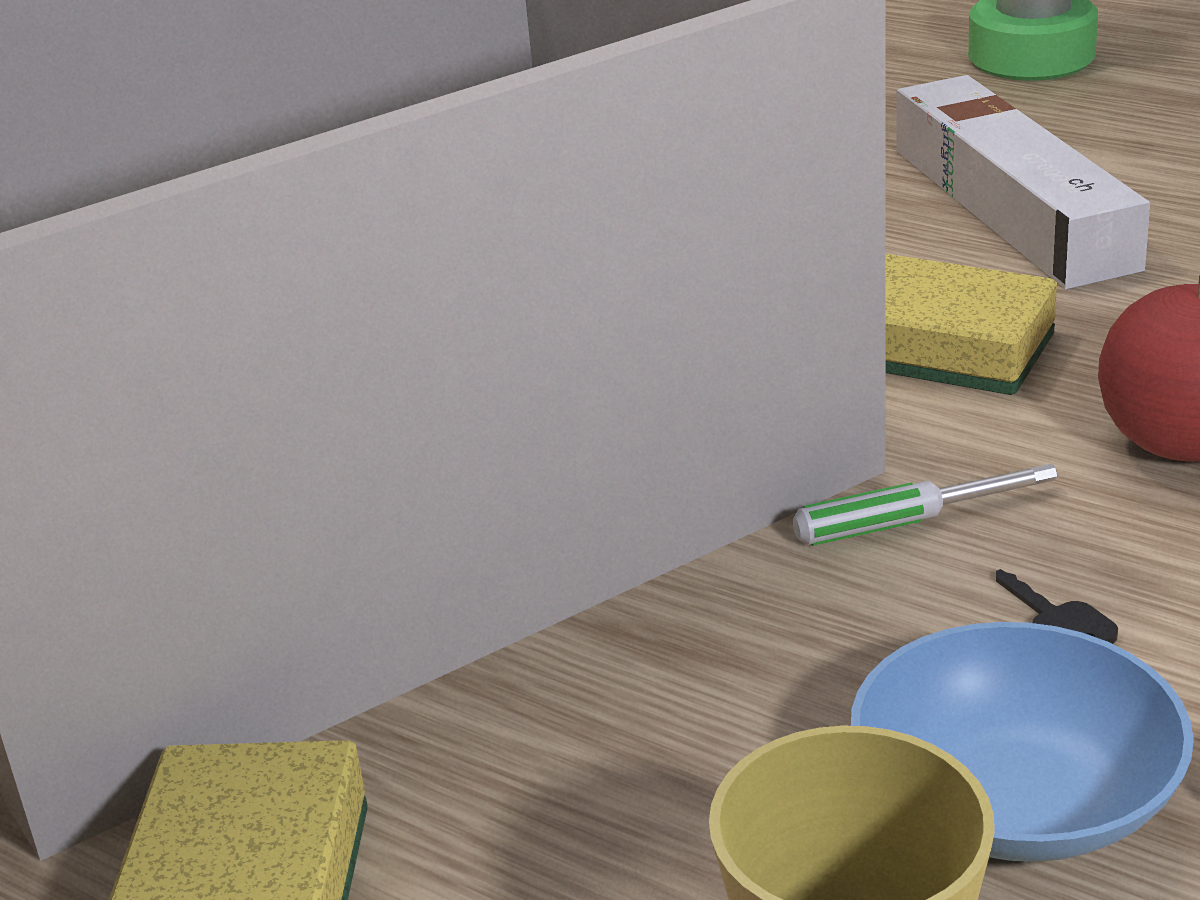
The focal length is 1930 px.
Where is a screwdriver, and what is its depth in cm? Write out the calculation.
Position in the image: (900, 505)
Edges: (794, 528), (1056, 470)
Span in pixels = sqrt((1056 - 794)^2 + (528 - 470)^2) = 268 px
True span: about 11.5 cm
Distance = focal length * true span / span in pixels = 1930 * 11.5 / 268 = 82.8 cm
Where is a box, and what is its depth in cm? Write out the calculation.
Position in the image: (1023, 182)
Edges: (988, 226), (1052, 135)
Span in pixels = sqrt((1052 - 988)^2 + (226 - 135)^2) = 111 px
True span: about 5.9 cm
Distance = focal length * true span / span in pixels = 1930 * 5.9 / 111 = 102.6 cm
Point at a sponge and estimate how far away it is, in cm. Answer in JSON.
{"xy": [965, 323], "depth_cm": 87.5}
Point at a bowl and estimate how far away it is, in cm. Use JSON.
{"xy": [1039, 729], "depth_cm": 67.4}
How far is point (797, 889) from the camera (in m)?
0.592
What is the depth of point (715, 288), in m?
0.731
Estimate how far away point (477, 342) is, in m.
0.678
